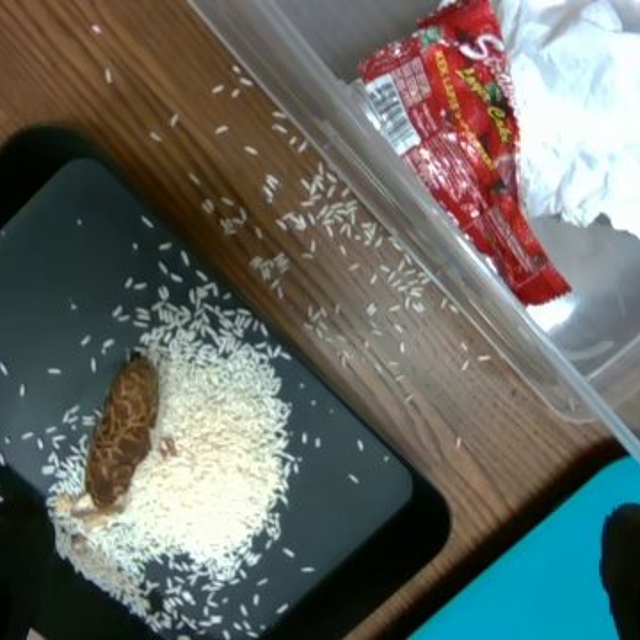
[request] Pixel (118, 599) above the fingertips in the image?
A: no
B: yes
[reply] A
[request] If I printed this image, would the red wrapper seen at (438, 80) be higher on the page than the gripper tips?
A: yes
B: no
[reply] A
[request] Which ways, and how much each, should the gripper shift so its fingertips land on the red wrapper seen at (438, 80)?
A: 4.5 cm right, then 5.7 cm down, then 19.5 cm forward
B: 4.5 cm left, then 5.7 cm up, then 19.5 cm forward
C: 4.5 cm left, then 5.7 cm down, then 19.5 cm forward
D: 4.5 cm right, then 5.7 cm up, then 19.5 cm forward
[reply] D
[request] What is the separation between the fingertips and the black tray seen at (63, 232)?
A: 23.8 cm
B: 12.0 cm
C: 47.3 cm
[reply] A
